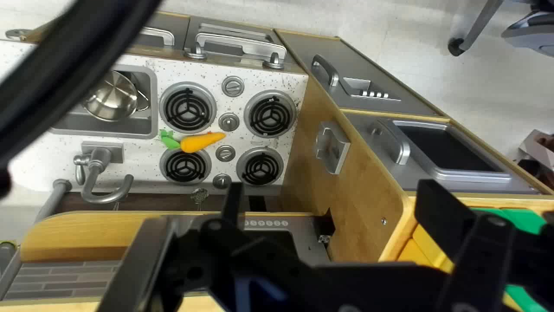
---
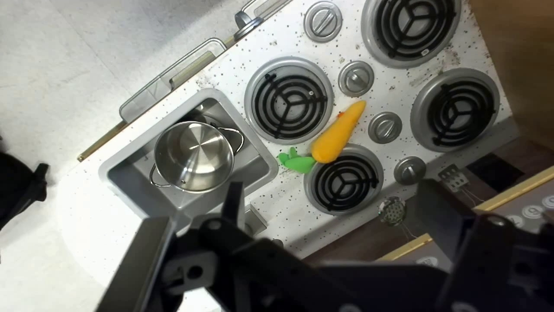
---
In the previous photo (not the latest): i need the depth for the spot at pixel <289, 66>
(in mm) 785
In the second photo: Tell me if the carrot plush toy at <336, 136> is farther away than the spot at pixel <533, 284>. yes
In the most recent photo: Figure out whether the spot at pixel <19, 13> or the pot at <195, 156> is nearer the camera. pot at <195, 156>
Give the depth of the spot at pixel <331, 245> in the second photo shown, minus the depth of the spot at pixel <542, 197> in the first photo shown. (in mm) 138
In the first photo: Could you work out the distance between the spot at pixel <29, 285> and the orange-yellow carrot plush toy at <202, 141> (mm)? 433
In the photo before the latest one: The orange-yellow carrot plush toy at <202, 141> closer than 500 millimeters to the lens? no
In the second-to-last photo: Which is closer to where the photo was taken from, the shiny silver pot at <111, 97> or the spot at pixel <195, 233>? spot at pixel <195, 233>
